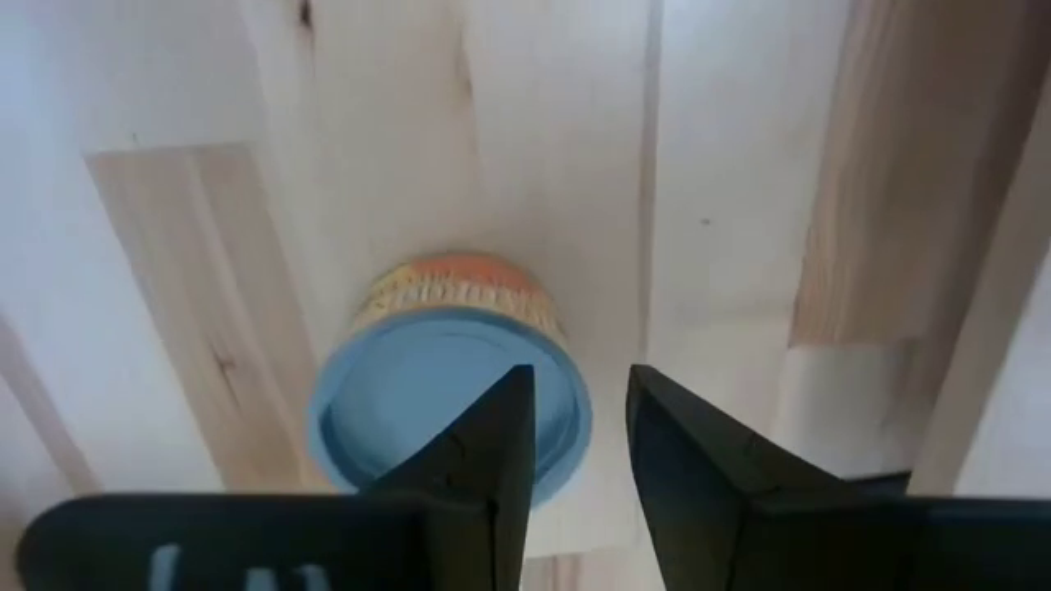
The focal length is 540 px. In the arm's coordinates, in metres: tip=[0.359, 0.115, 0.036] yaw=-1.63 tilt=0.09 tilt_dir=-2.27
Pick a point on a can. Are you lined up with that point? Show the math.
Can: pixel (454, 320)
Going straight down, the gripper lands at: (566, 327)
Gap right in the picture ≈ -0.028 m
Gap up in the picture ≈ 0.009 m
Picture right, in the arm's axes = (cos(yaw), sin(yaw)) = (cos(-1.63), sin(-1.63)) = (-0.059, -0.998)
Picture up, in the arm's axes = (-sin(yaw), cos(yaw)) = (0.998, -0.059)
Move = gap right × picture right + gap up × picture up = -0.028 × (-0.059, -0.998) + 0.009 × (0.998, -0.059) = (0.011, 0.027) m
Target = tip + move = (0.359, 0.115) + (0.011, 0.027) = (0.370, 0.142) m
Distance to move = √(0.011² + 0.027²) = 0.029 m
Lined up (within 0.02 m)? 0.029 ≥ 0.02, so no
